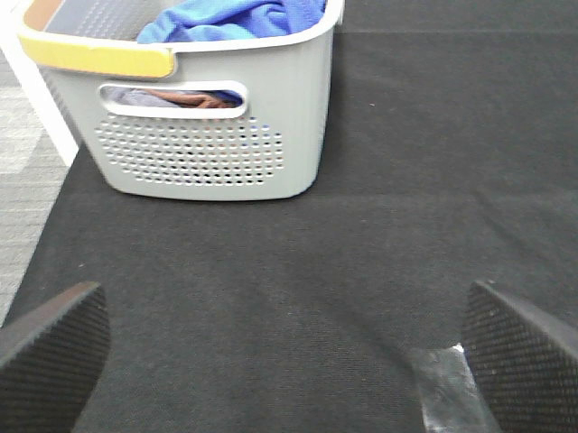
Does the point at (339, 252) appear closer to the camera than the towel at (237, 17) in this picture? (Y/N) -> Y
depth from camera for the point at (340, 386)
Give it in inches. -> 13.7
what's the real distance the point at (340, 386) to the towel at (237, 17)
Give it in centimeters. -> 45.9
